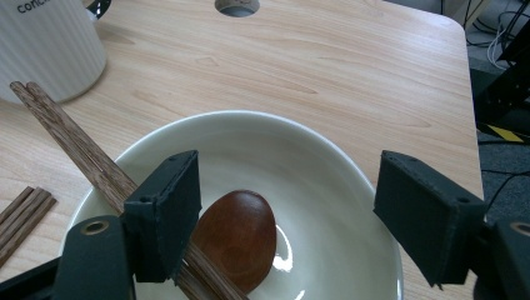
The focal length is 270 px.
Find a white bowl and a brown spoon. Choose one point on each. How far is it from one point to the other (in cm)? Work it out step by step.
White bowl: pixel (264, 155), depth ≈ 14.6 cm
Brown spoon: pixel (234, 233), depth ≈ 13.5 cm
Gap in the image plane ≈ 4.1 cm
Depth gap = 14.6 - 13.5 = 1.1 cm
Total distance = √(gap in the image plane² + depth gap²) = √(4.1² + 1.1²) = 4.2 cm
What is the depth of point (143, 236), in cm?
6.4
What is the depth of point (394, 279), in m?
0.10
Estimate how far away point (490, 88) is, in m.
1.08
